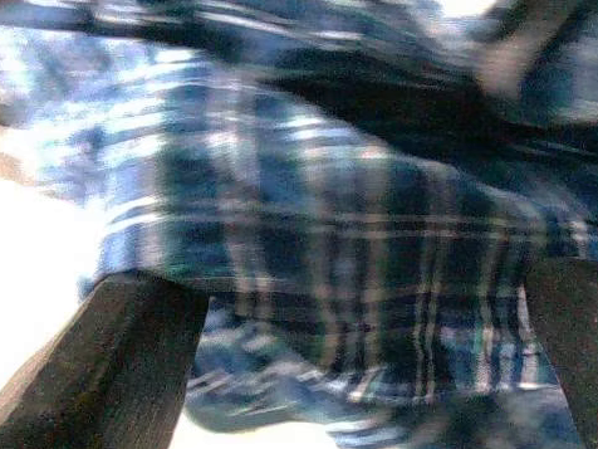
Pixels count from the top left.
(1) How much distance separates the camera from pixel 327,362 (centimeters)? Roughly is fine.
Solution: Estimated at 9 centimeters.
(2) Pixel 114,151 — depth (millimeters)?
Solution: About 93 millimeters.
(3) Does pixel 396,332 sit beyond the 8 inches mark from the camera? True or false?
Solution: false
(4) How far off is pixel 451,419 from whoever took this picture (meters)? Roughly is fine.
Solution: Depth: 0.10 meters.
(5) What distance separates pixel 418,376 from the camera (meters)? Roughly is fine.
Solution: 0.10 meters from the camera.
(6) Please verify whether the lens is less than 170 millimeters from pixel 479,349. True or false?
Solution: true
